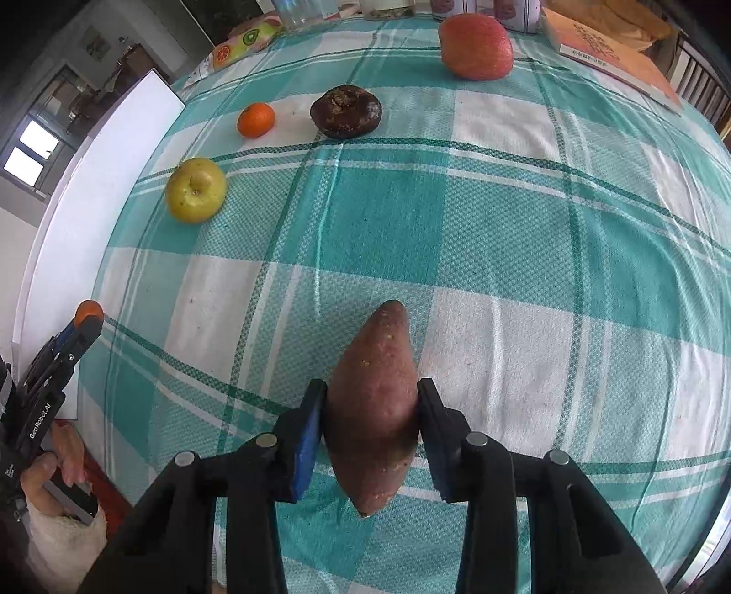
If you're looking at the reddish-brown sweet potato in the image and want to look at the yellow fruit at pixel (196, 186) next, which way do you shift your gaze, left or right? left
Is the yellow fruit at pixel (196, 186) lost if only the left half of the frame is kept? no
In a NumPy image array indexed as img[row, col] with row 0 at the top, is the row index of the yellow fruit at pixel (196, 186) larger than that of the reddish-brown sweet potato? no
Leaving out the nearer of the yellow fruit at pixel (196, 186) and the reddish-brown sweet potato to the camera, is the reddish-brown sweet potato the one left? no
